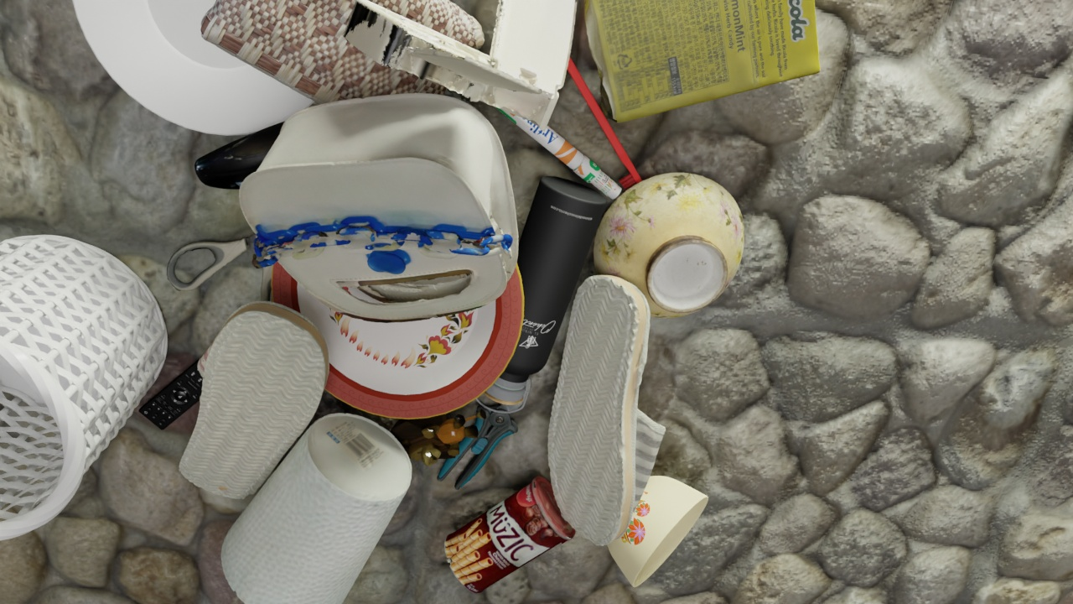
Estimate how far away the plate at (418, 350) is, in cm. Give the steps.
Edge pixels: (272, 299), (523, 301)
Actual size across the view ≈ 22.5 cm
Size in the image = √((523 - 272)² + (301 - 299)²) = 251 px
Focal length ≈ 770 px
Distance = focal length × actual size / size in the image = 770 × 22.5 / 251 = 69.0 cm
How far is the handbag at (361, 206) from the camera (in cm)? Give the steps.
Edge pixels: (241, 206), (515, 206)
Actual size across the view ≈ 21.0 cm
Size in the image = 515 - 241 = 274 px
Distance = focal length × actual size / size in the image = 770 × 21.0 / 274 = 59.0 cm
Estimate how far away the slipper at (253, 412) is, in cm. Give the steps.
Edge pixels: (305, 318), (190, 482)
Actual size across the view ≈ 18.6 cm
Size in the image = √((305 - 190)² + (482 - 318)²) = 200 px
Distance = focal length × actual size / size in the image = 770 × 18.6 / 200 = 71.6 cm
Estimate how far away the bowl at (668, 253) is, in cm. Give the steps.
Edge pixels: (593, 245), (744, 244)
Actual size across the view ≈ 13.5 cm
Size in the image = √((744 - 593)² + (245 - 244)²) = 151 px
Distance = focal length × actual size / size in the image = 770 × 13.5 / 151 = 68.8 cm
